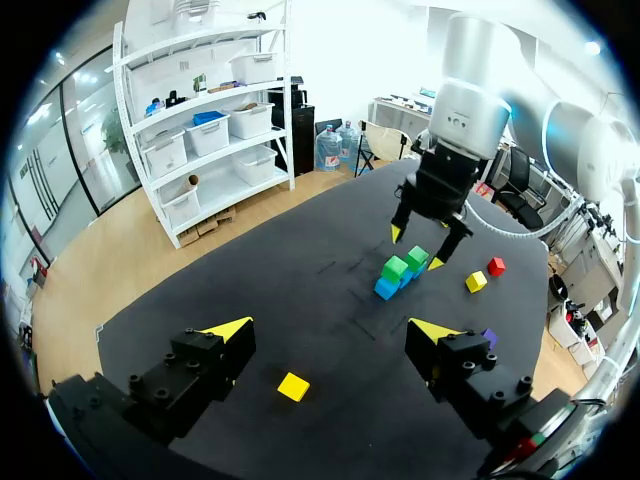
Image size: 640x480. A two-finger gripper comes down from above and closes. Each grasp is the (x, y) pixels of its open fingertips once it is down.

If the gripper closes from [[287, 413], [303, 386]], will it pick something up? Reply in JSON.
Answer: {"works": false, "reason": "finger_hits_object"}

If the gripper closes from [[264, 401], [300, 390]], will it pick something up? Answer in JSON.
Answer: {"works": false, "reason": "finger_hits_object"}

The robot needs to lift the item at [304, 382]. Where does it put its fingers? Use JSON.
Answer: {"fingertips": [[278, 378], [312, 396]]}

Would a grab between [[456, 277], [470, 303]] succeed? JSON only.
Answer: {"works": false, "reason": "misses"}

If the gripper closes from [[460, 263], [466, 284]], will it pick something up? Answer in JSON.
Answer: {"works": false, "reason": "finger_hits_object"}

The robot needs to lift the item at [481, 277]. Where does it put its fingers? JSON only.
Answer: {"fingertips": [[469, 275], [479, 294]]}

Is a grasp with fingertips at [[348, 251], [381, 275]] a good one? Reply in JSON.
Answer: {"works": false, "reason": "finger_hits_object"}

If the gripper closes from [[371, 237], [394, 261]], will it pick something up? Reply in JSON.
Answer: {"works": false, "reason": "finger_hits_object"}

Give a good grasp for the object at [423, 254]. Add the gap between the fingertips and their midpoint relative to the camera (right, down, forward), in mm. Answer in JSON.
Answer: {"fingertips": [[385, 259], [410, 285]], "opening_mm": 67, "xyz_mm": [117, 48, 348]}

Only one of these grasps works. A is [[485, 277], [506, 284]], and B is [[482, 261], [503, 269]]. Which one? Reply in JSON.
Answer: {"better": "B", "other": "misses"}

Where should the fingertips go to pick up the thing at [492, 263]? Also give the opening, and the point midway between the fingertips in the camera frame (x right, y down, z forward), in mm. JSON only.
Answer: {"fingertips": [[487, 258], [497, 280]], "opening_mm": 64, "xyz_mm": [380, 59, 383]}

